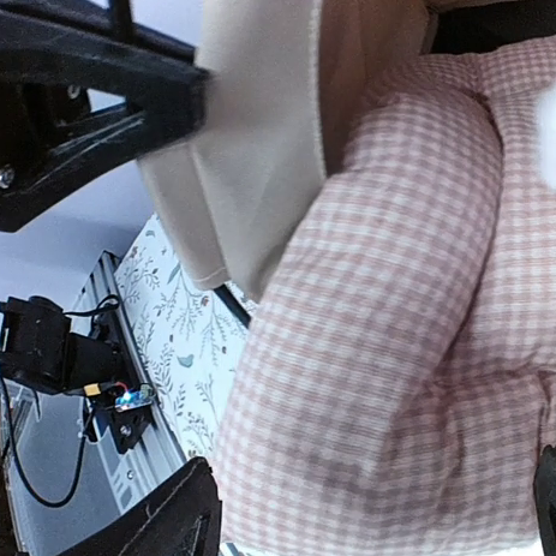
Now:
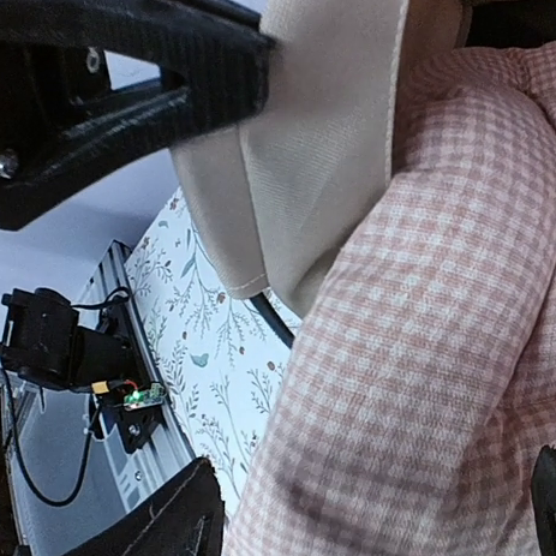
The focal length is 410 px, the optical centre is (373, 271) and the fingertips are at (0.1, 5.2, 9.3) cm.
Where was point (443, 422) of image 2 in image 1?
[373, 390]
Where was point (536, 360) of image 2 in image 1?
[469, 340]
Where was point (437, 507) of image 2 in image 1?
[371, 468]
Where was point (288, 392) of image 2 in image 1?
[243, 368]
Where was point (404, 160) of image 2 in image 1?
[341, 162]
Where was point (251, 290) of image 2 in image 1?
[214, 281]
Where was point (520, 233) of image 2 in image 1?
[444, 222]
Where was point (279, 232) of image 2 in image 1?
[232, 229]
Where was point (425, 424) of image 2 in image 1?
[357, 392]
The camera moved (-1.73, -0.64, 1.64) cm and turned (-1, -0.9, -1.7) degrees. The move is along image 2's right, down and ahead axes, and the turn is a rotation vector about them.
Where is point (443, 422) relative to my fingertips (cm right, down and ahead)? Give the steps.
Same point in image 1: (373, 390)
Lens distortion: small
Corrected for the turn = (373, 390) rotated by (1, 0.9, 1.7) degrees = (376, 382)
Parallax in x = 376 - 443 = -67 px
Pixels from centre = 376 - 373 = 3 px
Depth = (focal length × move right - pixels from centre × move ahead) / parallax = (410 × (-1.73) - 3 × 1.64) / (-67) = (-709.3 - 4.92) / (-67) = -714.22 / (-67) = 10.7 cm
Right of the camera ≈ 1.9 cm
Down from the camera ≈ 4.1 cm
From the fingertips = (right, down, depth) - fingertips = (1.9, 4.1, 10.7) - (0.1, 5.2, 9.3) = (1.8, -1.1, 1.4) cm
Between the fingers? no
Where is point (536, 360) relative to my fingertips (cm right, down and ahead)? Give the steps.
Same point in image 1: (469, 340)
Lens distortion: too large to triangulate
Depth by eye ≈ 12.4 cm
Right of the camera ≈ 5.3 cm
Down from the camera ≈ 2.9 cm
From the fingertips = (right, down, depth) - fingertips = (5.3, 2.9, 12.4) - (0.1, 5.2, 9.3) = (5.2, -2.3, 3.1) cm
Between the fingers? no
